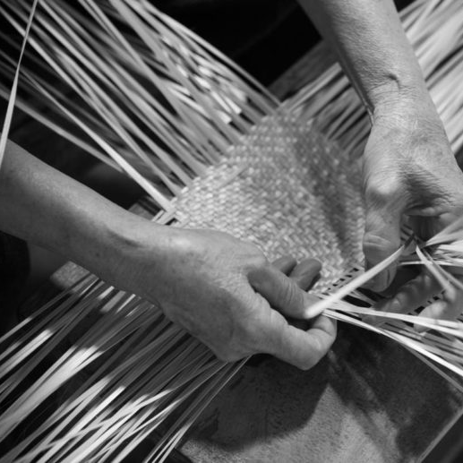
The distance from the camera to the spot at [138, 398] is 58.8cm.
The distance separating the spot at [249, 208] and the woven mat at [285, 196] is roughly 2.8cm.
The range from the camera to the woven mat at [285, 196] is 66.3cm.
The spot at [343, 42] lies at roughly 64.7cm from the camera.
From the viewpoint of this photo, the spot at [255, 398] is 61.5cm away.
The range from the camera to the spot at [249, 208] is 65.3cm.
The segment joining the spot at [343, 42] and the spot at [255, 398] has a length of 24.9cm.
